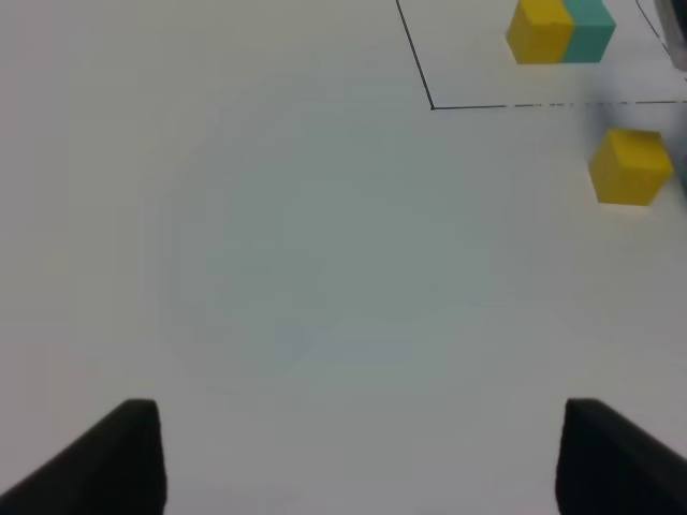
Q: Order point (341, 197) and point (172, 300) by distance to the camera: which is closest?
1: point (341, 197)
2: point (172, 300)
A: 2
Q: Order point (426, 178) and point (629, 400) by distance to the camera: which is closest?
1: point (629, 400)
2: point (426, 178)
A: 1
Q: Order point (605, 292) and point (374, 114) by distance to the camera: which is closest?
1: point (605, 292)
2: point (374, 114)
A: 1
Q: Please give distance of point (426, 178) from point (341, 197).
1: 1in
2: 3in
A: 2
